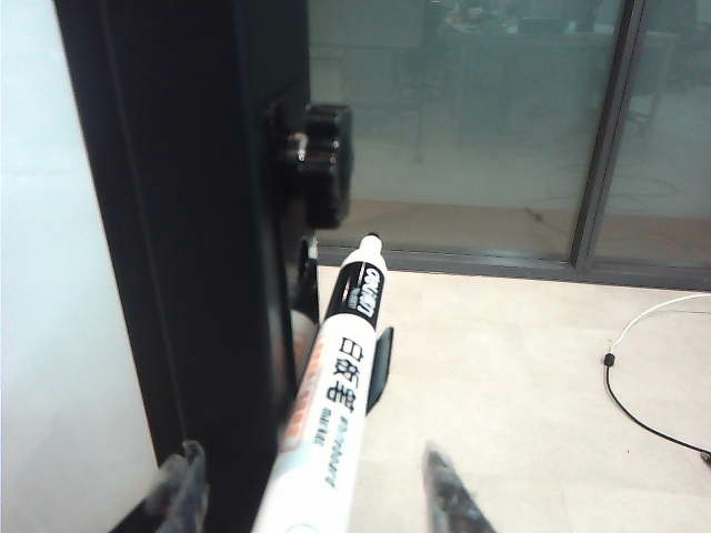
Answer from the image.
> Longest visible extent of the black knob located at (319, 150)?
Around 2.0 centimetres long.
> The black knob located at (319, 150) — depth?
Around 7.9 centimetres.
